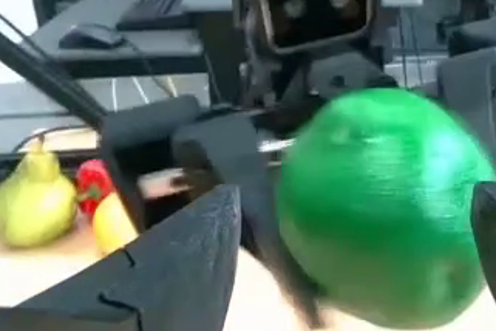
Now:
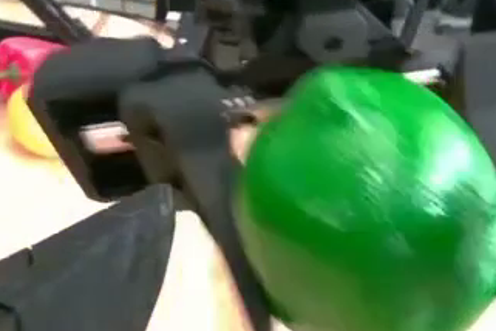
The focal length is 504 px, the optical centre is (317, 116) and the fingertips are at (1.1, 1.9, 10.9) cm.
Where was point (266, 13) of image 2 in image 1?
[281, 68]
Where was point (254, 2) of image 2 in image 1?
[271, 60]
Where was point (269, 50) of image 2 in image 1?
[287, 97]
